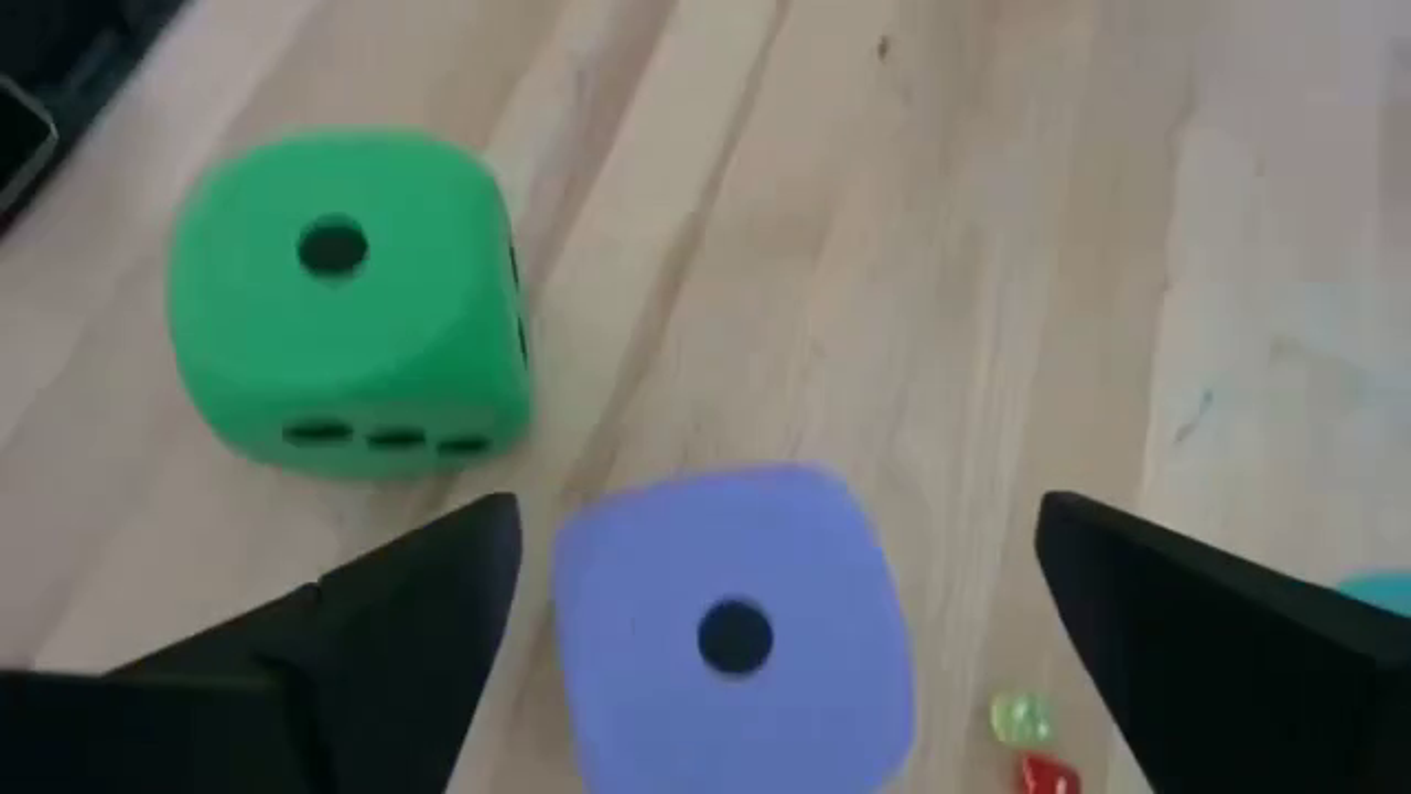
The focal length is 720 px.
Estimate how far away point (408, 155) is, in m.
0.184
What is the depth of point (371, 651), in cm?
6.9
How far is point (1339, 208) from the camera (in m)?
0.315
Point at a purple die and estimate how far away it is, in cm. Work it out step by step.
Location: (739, 629)
Endpoints: (558, 629), (905, 629)
Apparent span = 905 - 558 = 347 px
Physical span: about 7.8 cm
Distance from the camera = focal length * physical span / apparent span = 720 * 7.8 / 347 = 16.2 cm
